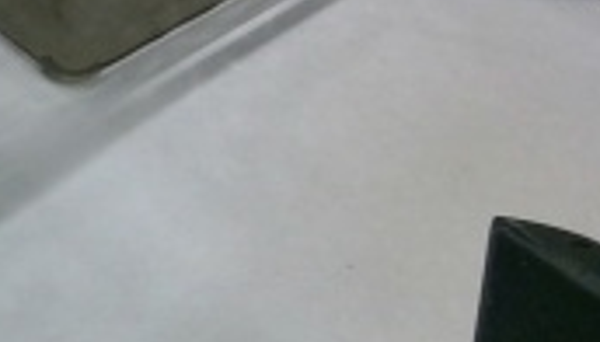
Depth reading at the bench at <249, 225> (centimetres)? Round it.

21 cm.

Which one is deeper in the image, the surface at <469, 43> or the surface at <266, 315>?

The surface at <469, 43>.

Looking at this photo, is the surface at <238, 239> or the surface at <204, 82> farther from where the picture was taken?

The surface at <204, 82>.

